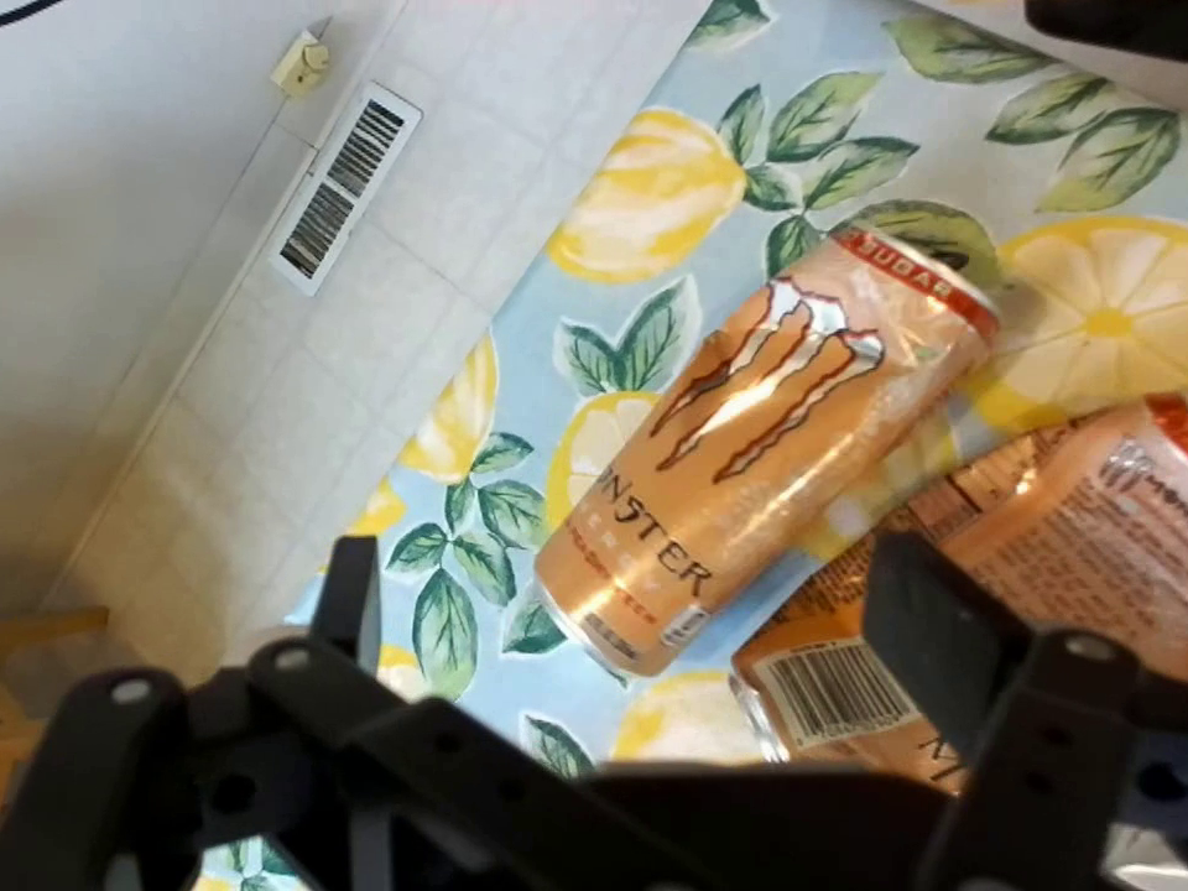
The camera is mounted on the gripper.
**Question:** The crumpled orange can @ (837, 698) and the orange Monster can @ (762, 459): distance in meters? Round it. Digits only.
**Answer:** 0.07

**Question:** How wide does the orange Monster can @ (762, 459) measure in meters? Round it. Digits only.
**Answer:** 0.06

**Question:** What length does the orange Monster can @ (762, 459) have in meters? Round it. Digits only.
**Answer:** 0.15

